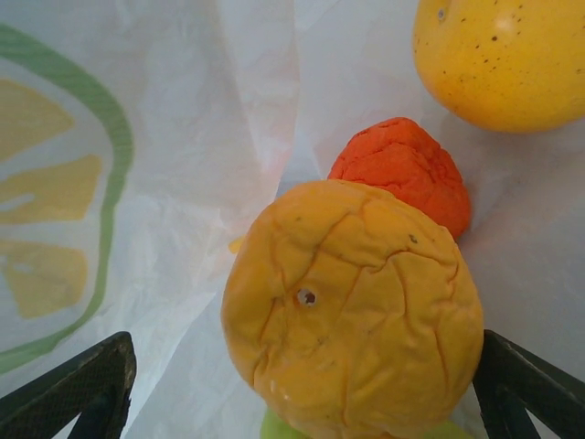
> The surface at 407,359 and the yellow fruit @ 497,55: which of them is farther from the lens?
yellow fruit @ 497,55
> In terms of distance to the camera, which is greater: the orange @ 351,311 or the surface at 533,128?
surface at 533,128
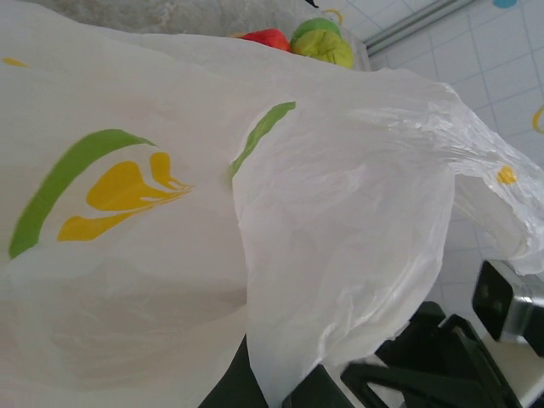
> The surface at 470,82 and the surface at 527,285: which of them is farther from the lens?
surface at 470,82
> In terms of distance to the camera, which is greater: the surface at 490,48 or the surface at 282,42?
surface at 490,48
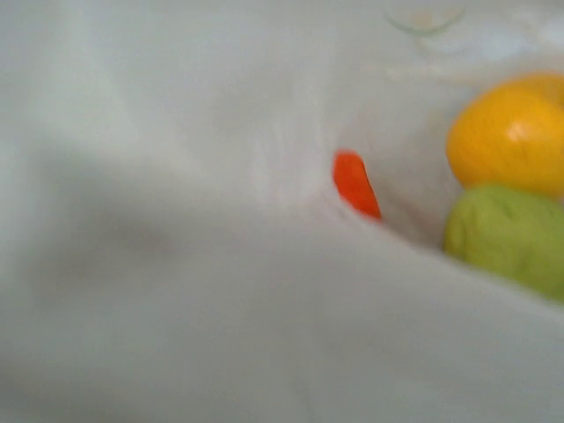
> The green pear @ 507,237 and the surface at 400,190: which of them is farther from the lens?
surface at 400,190
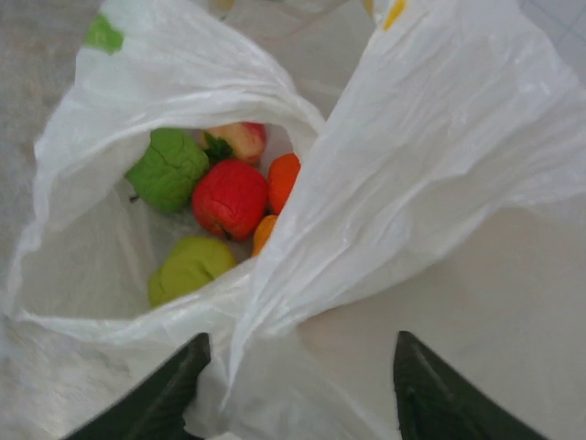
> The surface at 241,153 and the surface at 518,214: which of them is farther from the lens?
surface at 518,214
